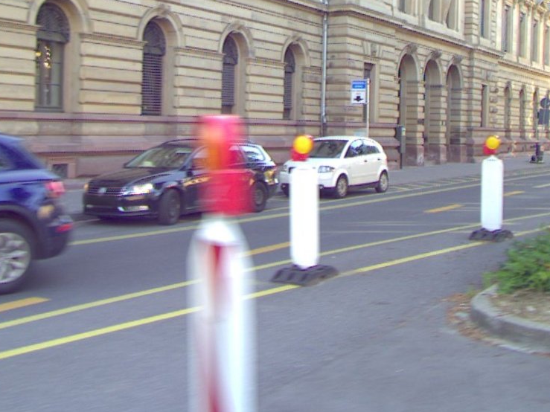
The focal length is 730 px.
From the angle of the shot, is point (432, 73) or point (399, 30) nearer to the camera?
point (399, 30)

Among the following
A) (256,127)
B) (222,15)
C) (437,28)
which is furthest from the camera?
(437,28)

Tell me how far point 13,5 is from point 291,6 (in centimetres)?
1158

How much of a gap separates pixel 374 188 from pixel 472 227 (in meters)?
7.05

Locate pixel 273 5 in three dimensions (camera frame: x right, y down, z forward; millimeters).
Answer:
(-60, -6324, 23655)

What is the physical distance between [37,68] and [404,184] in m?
9.90

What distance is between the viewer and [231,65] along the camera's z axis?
22.5m

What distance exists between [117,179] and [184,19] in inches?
338

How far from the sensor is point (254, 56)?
2278 cm

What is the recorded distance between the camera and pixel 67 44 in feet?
54.9

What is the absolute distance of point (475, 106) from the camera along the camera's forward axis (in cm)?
3897

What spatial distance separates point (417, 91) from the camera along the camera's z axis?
32.6 metres

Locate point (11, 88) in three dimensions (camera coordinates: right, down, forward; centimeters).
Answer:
(-562, -239, 1513)

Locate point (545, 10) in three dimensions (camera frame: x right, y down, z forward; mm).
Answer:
(20053, -13984, 54760)

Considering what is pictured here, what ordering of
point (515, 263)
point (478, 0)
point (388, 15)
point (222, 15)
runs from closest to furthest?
1. point (515, 263)
2. point (222, 15)
3. point (388, 15)
4. point (478, 0)

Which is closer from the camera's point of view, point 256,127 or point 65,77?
point 65,77

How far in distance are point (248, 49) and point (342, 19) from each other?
16.0 feet

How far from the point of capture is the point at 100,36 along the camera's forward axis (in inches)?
673

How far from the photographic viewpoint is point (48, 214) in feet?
24.8

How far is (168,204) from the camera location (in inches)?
512

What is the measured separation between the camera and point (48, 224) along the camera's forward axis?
7480mm

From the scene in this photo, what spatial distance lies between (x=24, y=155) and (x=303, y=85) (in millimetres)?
18844

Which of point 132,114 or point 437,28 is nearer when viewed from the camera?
point 132,114
